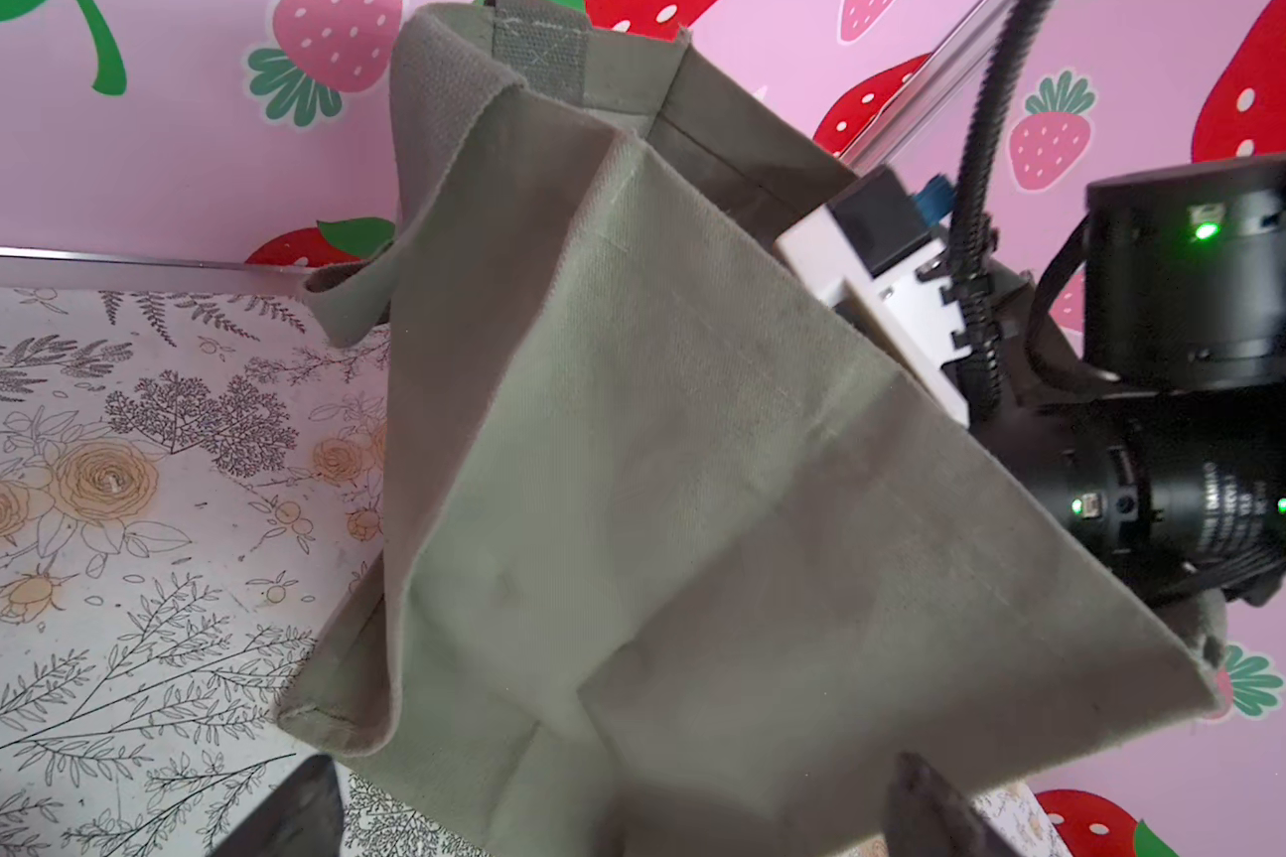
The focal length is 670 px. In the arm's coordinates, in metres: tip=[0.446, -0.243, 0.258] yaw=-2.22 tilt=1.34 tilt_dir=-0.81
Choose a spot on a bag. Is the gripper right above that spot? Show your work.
Bag: pixel (673, 455)
Where the gripper would land: below the picture
Gap right in the picture ≈ 0.042 m
Gap up in the picture ≈ 0.106 m
Picture right, in the arm's axes = (cos(yaw), sin(yaw)) = (cos(-2.22), sin(-2.22)) = (-0.605, -0.797)
Picture up, in the arm's axes = (-sin(yaw), cos(yaw)) = (0.797, -0.605)
Move = gap right · picture right + gap up · picture up = 0.042 · (-0.605, -0.797) + 0.106 · (0.797, -0.605) = (0.059, -0.098) m
Goal = tip + move = (0.446, -0.243) + (0.059, -0.098) = (0.505, -0.341) m
Distance to move = √(0.059² + (-0.098)²) = 0.114 m
Lined up (within 0.02 m)? 0.114 ≥ 0.02, so no
